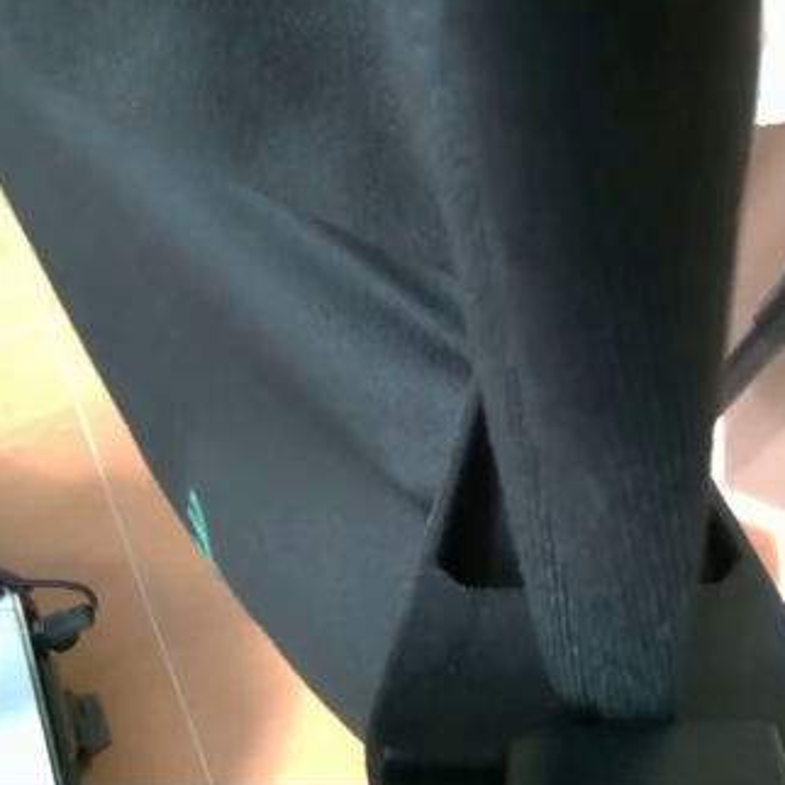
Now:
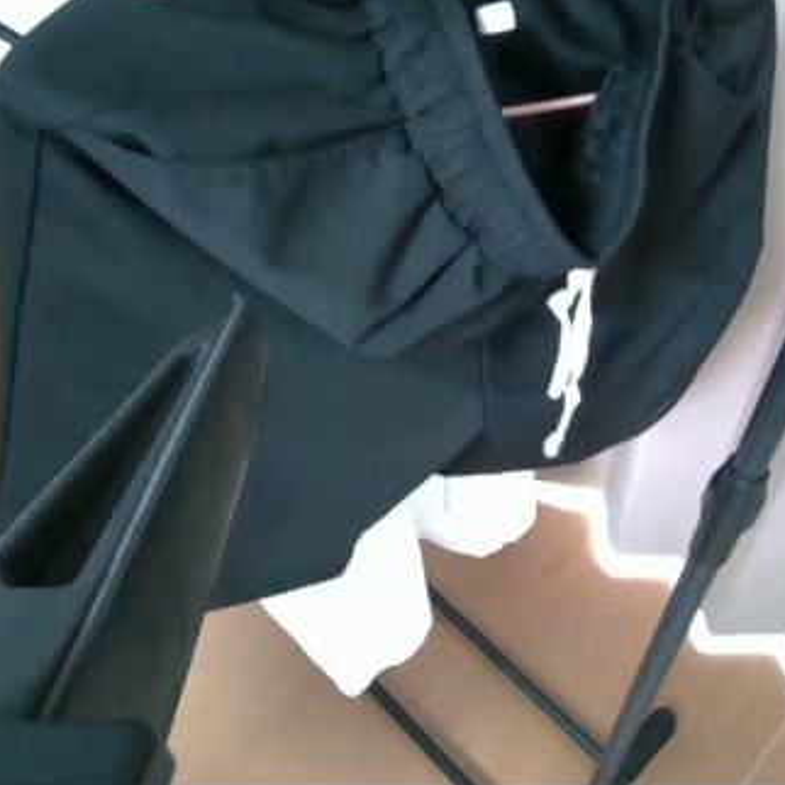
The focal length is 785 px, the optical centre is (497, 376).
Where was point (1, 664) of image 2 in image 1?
on the gripper
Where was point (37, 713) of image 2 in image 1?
on the gripper
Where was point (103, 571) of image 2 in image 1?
on the gripper
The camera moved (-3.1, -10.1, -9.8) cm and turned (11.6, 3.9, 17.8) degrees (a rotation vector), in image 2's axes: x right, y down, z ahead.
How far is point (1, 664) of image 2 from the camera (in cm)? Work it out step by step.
Match in image 1: it moves with the camera, so can't triangulate
Depth ≈ 7.6 cm
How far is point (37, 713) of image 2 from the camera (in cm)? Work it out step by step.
Match in image 1: it moves with the camera, so can't triangulate
Depth ≈ 7.4 cm
